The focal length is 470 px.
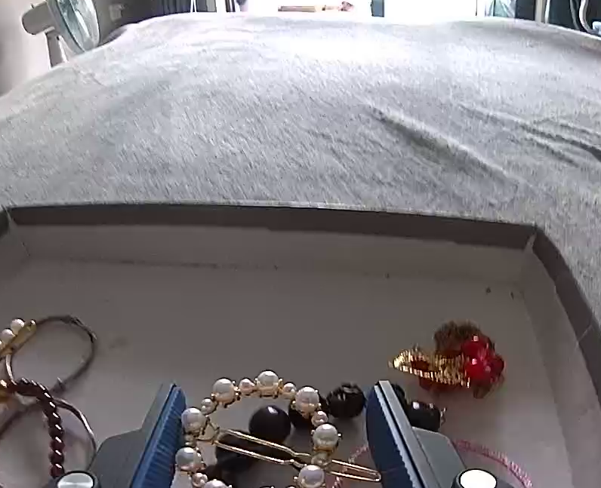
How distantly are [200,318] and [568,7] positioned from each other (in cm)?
228.8

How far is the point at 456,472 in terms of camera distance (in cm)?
8.1

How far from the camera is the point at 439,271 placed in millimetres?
221

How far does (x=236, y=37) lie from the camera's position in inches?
28.60

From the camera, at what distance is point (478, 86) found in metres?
0.50

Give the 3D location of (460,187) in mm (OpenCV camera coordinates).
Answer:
(112, -41, 309)

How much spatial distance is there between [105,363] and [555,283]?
7.89 inches

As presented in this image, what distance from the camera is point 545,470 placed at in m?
0.14

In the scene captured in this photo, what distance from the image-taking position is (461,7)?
2224mm

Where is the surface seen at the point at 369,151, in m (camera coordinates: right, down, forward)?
(0.054, -0.073, 0.356)

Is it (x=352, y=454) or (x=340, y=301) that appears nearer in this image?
(x=352, y=454)

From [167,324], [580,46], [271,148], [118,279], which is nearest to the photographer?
[167,324]

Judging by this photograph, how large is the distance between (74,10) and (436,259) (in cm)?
175.3

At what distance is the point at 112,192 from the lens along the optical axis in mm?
311

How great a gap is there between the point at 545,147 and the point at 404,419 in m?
0.35

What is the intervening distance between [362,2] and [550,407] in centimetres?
277.3

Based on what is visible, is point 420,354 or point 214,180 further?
point 214,180

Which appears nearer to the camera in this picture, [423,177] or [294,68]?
[423,177]

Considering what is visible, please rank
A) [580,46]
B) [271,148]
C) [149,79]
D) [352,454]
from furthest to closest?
[580,46], [149,79], [271,148], [352,454]

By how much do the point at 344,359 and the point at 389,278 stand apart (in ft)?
0.18

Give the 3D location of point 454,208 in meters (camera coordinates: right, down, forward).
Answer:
(0.099, -0.024, 0.288)

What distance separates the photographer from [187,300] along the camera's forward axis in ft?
0.71

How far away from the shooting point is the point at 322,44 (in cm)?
66.6
